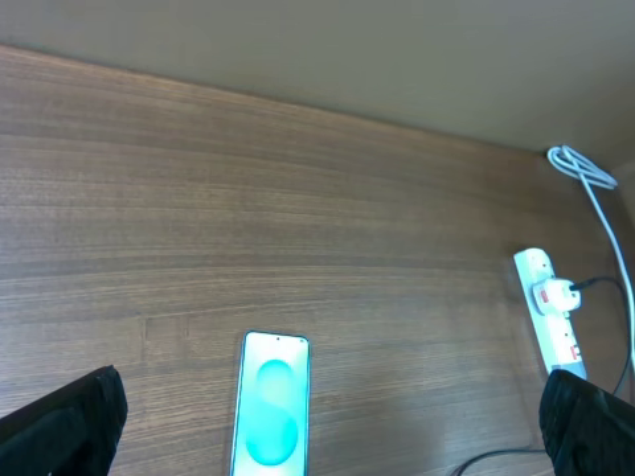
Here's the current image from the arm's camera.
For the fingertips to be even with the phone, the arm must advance 23 centimeters.
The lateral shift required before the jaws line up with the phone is 6 centimeters to the left.
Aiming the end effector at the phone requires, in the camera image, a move down.
